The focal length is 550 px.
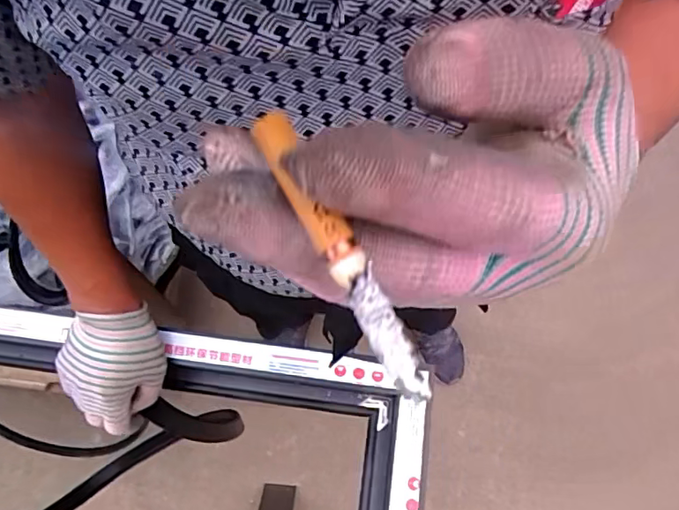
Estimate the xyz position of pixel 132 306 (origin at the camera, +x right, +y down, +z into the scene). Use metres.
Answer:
(-0.205, 0.051, 0.546)

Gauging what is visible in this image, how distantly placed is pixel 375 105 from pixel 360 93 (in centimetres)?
1.2

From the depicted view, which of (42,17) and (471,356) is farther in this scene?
(471,356)

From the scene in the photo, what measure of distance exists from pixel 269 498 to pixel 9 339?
76.0 cm

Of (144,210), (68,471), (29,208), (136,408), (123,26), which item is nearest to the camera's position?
(123,26)

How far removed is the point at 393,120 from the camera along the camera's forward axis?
0.294m

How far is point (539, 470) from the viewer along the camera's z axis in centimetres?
132.4

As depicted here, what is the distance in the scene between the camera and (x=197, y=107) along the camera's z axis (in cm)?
27.7

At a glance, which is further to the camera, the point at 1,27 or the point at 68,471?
the point at 68,471

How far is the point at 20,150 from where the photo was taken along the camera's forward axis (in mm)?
436

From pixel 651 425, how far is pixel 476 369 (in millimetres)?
442

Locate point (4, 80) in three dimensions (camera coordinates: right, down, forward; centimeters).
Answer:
(-22.3, -11.6, 36.6)

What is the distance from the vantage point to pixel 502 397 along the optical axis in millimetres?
1377

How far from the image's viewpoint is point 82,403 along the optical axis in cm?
55.6

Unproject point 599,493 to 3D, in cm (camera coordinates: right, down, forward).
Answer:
(61.8, 56.8, 131.1)

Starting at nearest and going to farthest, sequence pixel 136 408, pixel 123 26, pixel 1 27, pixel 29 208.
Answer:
1. pixel 123 26
2. pixel 1 27
3. pixel 29 208
4. pixel 136 408

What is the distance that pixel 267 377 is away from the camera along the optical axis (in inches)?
25.17

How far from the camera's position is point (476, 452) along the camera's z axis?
134.5cm

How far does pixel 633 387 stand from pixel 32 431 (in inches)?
57.39

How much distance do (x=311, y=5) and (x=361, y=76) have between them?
1.85 inches

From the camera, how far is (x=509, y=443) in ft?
4.388

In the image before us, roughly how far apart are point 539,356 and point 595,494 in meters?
0.341

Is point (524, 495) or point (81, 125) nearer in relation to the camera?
point (81, 125)
